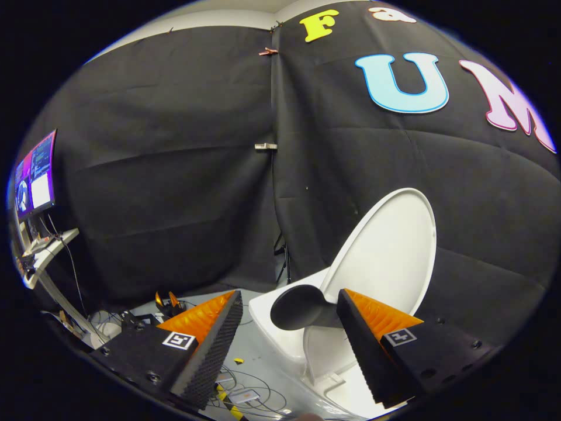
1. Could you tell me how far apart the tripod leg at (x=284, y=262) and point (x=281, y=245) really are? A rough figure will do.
0.15 m
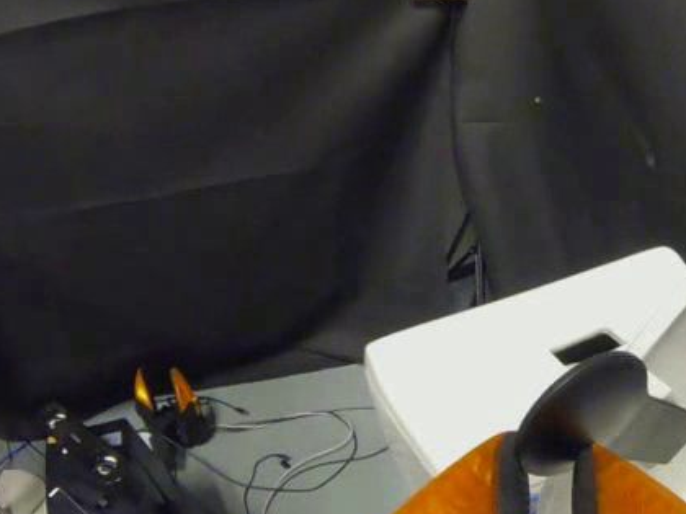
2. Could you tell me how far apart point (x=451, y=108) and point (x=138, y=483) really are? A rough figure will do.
0.99 m
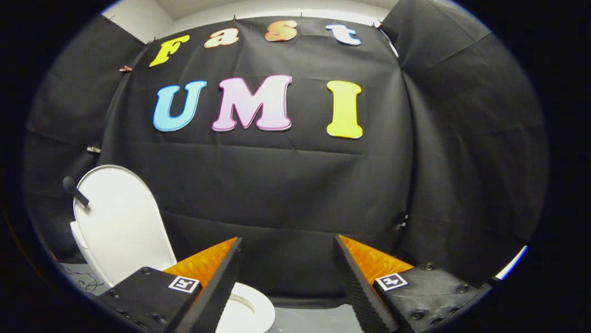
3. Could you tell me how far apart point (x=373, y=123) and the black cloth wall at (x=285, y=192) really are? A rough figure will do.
0.55 m
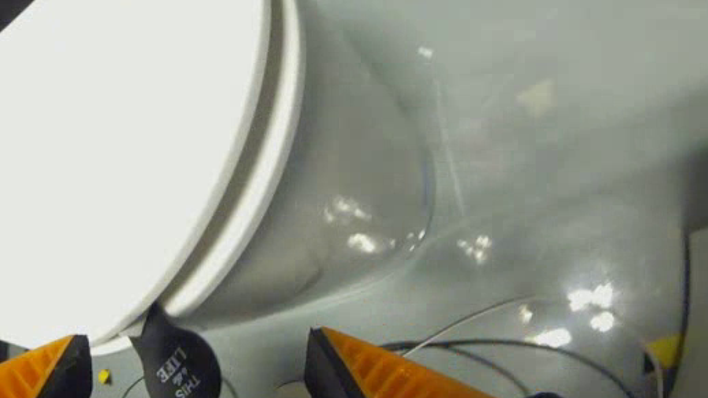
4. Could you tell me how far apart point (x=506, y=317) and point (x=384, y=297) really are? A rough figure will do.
0.16 m
